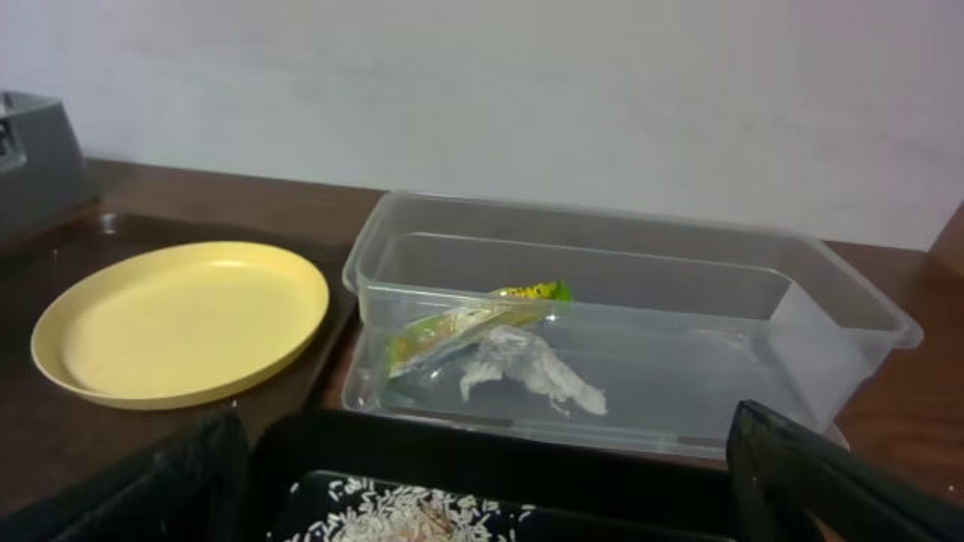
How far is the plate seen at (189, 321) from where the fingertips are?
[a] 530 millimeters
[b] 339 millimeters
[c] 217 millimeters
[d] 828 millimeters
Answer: [b]
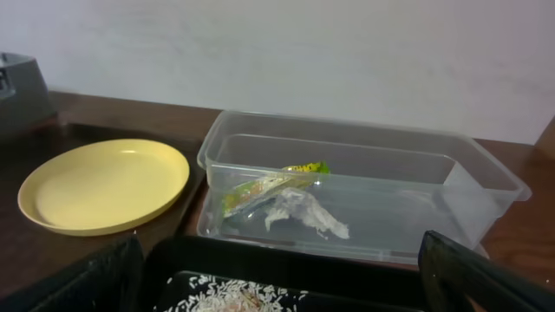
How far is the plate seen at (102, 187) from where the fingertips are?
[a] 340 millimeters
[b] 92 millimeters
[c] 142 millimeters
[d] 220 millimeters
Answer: [a]
